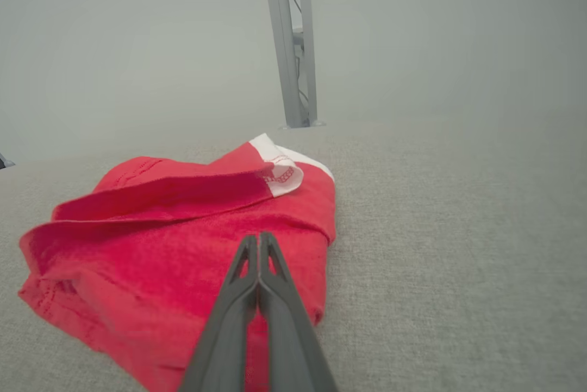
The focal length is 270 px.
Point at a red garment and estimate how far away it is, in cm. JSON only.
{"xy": [130, 255], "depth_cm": 13.2}
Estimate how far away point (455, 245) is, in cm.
14.9
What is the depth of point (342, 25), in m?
0.465
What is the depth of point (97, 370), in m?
0.139
